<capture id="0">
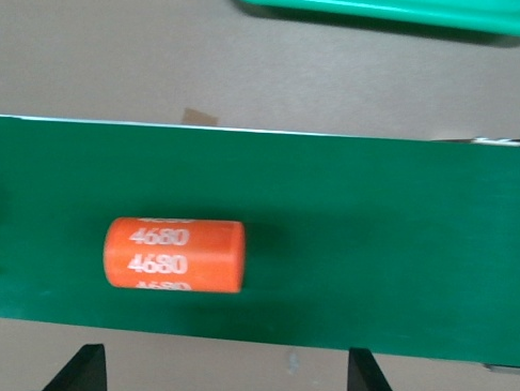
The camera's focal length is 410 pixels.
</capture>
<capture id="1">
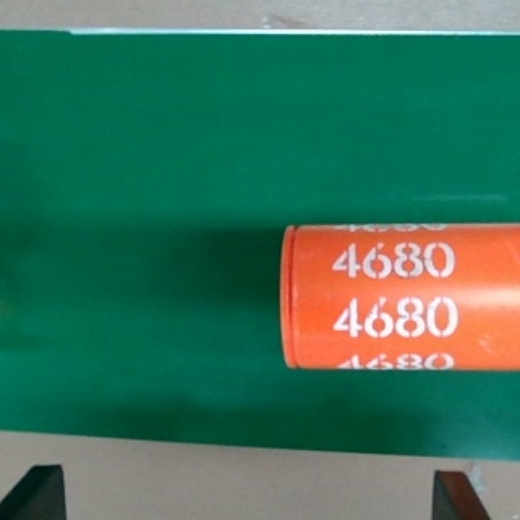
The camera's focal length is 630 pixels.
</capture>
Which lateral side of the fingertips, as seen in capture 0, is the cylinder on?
left

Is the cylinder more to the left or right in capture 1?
right

